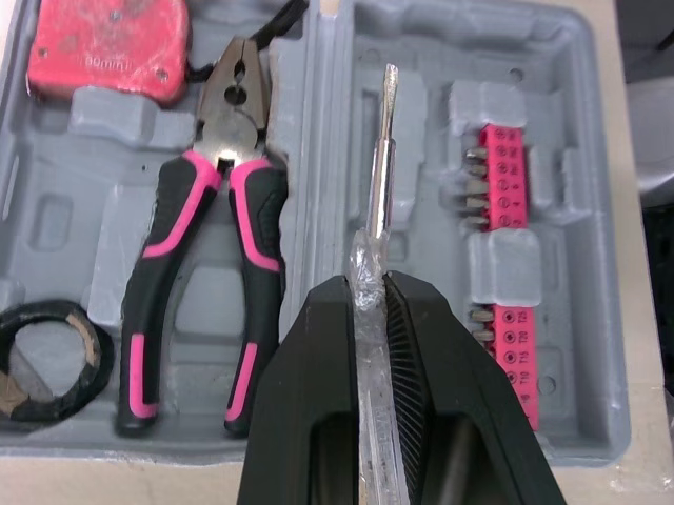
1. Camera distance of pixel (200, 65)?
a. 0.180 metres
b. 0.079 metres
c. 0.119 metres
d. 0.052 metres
a. 0.180 metres
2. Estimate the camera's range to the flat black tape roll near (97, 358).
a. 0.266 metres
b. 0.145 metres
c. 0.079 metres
b. 0.145 metres
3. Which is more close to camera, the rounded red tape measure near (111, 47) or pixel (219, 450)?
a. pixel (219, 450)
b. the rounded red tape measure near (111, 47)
a. pixel (219, 450)
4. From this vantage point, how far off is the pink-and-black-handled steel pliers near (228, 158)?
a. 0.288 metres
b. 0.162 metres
b. 0.162 metres
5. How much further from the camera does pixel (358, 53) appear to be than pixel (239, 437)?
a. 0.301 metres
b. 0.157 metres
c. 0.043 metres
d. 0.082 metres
c. 0.043 metres
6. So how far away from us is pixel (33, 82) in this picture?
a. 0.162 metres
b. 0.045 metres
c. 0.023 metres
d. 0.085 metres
a. 0.162 metres
